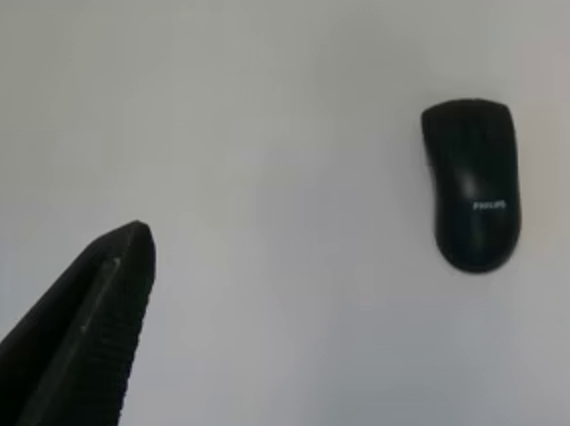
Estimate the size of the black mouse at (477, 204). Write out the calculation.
Physical size ≈ 10.7 cm
Endpoints: (464, 101), (486, 271)
Size in pixels = √((486 − 464)² + (271 − 101)²) = 171 px
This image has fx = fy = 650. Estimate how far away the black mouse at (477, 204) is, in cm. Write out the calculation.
Distance from the camera = focal length × physical size ÷ size in pixels = 650 × 10.7 ÷ 171 = 40.7 cm
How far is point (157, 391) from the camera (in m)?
0.385
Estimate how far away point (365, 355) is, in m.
0.401
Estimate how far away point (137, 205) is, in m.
0.401
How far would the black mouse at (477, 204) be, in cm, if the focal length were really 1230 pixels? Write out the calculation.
Distance from the camera = focal length × physical size ÷ size in pixels = 1230 × 10.7 ÷ 171 = 77.0 cm
